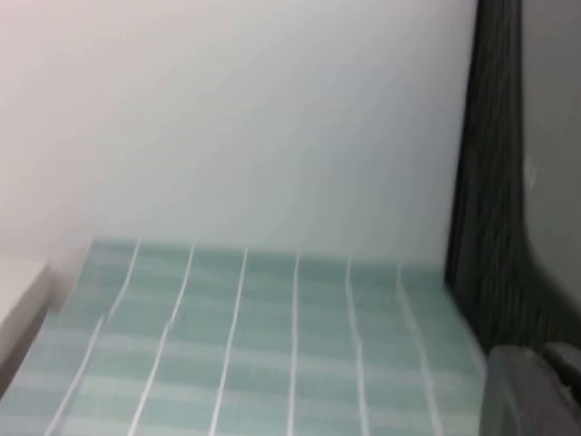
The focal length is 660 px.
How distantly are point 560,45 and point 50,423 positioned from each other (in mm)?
382

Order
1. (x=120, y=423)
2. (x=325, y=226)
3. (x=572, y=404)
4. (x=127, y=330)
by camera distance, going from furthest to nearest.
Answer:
(x=325, y=226), (x=127, y=330), (x=120, y=423), (x=572, y=404)

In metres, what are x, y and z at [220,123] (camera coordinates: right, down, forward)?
(-0.063, -0.084, 0.586)

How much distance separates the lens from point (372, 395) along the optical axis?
1.530ft

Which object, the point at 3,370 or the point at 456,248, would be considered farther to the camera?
the point at 456,248

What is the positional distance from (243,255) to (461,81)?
0.840 ft

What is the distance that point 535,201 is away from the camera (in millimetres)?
436

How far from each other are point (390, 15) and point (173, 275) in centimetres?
29.3

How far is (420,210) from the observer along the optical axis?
0.627 meters

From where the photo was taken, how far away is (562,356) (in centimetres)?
10.8

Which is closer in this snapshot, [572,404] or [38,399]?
[572,404]

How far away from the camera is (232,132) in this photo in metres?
0.590

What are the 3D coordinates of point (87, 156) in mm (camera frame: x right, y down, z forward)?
(-182, -55, 593)

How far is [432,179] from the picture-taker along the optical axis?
61.4 centimetres

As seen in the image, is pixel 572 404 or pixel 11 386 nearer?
pixel 572 404

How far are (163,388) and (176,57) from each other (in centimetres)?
27.7

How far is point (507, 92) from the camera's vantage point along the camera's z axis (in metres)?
0.472

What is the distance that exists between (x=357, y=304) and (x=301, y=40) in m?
0.234

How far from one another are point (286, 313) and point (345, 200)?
0.129 m

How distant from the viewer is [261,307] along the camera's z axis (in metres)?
0.562

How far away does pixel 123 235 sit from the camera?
626mm

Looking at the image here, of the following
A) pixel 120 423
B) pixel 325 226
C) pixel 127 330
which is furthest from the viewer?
pixel 325 226

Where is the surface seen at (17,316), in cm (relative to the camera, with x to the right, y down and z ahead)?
(-21.6, 7.8, 52.2)
